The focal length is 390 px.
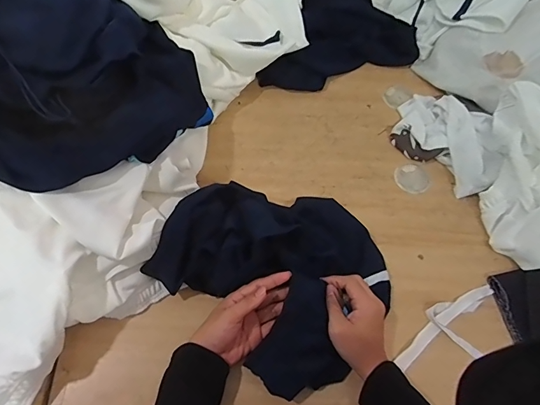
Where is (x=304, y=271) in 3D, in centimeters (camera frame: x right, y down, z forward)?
(5.3, 11.0, 63.3)

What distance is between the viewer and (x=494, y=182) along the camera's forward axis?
763mm

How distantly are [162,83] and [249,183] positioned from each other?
244mm

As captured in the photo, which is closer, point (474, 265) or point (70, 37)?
point (70, 37)

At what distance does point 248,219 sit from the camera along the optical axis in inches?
24.68

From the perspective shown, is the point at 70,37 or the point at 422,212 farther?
the point at 422,212

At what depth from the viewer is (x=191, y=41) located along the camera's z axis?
713mm

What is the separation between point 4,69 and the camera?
50.7 cm

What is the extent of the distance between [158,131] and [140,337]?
0.328m

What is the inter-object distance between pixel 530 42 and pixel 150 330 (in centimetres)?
87.8

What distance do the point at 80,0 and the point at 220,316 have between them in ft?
1.615

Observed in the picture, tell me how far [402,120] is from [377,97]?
8.6 centimetres

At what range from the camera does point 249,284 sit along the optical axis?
613 mm

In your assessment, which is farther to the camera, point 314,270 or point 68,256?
point 314,270

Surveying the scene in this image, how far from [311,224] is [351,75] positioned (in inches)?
15.88

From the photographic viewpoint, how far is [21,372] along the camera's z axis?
49.2 centimetres

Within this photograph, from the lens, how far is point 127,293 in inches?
23.47

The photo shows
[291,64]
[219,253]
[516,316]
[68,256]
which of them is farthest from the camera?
[291,64]

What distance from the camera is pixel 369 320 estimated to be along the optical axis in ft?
1.914

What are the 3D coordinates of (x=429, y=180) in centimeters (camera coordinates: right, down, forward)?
(30.7, -4.3, 78.7)

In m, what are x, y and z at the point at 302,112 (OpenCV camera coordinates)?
(0.066, -0.190, 0.837)

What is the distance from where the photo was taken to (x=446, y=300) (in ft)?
2.253

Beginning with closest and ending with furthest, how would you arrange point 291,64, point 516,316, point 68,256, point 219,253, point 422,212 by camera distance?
point 68,256 → point 219,253 → point 516,316 → point 422,212 → point 291,64
